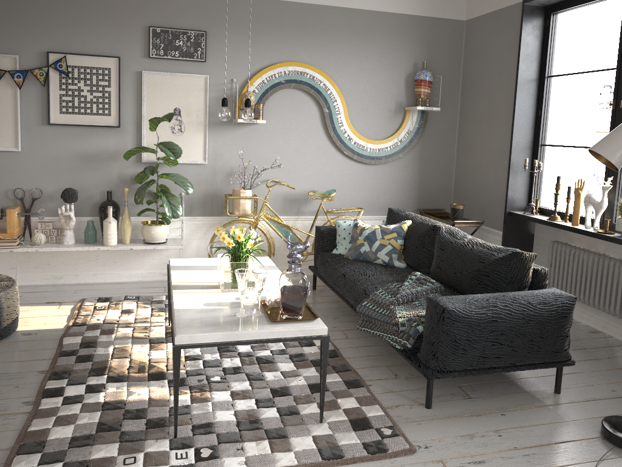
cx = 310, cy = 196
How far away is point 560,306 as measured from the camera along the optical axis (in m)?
2.94

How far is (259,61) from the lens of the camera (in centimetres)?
500

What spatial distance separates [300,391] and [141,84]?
10.1 ft

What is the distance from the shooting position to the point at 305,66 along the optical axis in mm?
5091

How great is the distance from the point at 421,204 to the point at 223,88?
92.4 inches

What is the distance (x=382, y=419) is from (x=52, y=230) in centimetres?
332

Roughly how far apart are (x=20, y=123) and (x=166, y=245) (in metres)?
1.58

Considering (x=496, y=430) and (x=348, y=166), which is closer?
(x=496, y=430)

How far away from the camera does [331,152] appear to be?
17.4 ft

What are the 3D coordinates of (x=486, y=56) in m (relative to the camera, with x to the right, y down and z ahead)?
(1.68, -1.34, 5.17)

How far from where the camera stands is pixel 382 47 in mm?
5313

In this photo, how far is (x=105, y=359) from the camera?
3222 mm

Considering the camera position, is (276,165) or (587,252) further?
(276,165)

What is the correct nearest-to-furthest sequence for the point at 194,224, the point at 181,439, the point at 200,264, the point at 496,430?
the point at 181,439
the point at 496,430
the point at 200,264
the point at 194,224

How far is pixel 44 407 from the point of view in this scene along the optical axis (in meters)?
2.67

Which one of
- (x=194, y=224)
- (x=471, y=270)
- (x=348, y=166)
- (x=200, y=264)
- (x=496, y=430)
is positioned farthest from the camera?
(x=348, y=166)

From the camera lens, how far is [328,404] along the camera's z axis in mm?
2846

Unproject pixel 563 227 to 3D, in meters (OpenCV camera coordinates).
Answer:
(1.96, 0.24, 4.17)

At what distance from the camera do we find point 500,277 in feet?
10.4

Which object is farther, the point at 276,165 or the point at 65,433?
the point at 276,165

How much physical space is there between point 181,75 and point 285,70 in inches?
37.3

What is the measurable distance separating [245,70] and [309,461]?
11.7 feet

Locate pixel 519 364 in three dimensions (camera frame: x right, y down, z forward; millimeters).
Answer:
(1133, 910, 2918)
